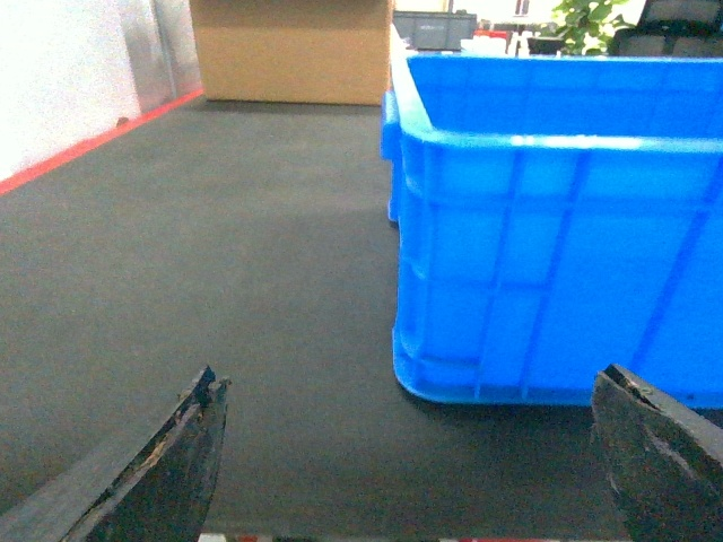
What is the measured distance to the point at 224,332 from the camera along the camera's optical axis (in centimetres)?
34.8

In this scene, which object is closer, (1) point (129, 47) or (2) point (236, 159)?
(2) point (236, 159)

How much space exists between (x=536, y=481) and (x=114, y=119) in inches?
39.17

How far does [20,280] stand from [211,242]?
6.62 inches

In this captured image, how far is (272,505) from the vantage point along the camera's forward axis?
24.2 centimetres

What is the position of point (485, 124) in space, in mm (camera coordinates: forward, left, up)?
(502, -124, 173)

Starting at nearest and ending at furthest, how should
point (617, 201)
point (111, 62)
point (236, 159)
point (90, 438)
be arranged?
point (617, 201) → point (90, 438) → point (236, 159) → point (111, 62)

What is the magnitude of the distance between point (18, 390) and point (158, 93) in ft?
3.23

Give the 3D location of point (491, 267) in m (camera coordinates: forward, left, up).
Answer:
(0.230, -0.060, 0.008)

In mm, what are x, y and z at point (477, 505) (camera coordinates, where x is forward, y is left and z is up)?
(243, -56, -120)

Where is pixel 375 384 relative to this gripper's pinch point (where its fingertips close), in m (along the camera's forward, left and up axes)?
(0.204, 0.007, -0.046)

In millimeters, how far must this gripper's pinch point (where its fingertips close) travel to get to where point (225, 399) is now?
42

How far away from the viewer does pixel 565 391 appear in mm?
279

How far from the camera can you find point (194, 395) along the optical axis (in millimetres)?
91

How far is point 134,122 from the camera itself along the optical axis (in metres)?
0.94

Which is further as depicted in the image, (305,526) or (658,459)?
(305,526)

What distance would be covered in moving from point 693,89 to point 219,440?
584 millimetres

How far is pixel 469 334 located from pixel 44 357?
0.975 ft

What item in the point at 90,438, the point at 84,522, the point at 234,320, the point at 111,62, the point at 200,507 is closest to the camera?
the point at 84,522

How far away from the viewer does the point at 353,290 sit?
1.304ft

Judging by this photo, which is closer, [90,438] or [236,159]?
[90,438]

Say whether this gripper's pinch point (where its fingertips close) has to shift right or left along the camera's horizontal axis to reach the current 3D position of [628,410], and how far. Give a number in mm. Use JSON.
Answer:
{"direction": "right", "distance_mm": 42}

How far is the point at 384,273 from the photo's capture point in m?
0.42

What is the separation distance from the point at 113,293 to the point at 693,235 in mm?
416

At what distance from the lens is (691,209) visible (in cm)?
21.0

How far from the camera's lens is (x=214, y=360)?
1.052 feet

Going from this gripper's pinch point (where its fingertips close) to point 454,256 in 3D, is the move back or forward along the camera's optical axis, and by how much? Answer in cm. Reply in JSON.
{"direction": "forward", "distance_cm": 13.0}
